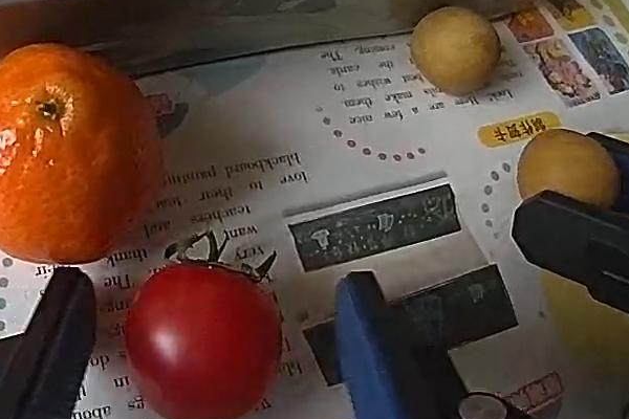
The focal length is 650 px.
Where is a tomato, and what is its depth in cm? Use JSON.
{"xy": [203, 340], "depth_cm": 10.3}
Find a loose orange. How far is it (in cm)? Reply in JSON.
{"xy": [55, 153], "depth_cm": 10.3}
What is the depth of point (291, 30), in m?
0.159
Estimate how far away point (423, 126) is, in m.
0.166
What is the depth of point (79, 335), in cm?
10.5
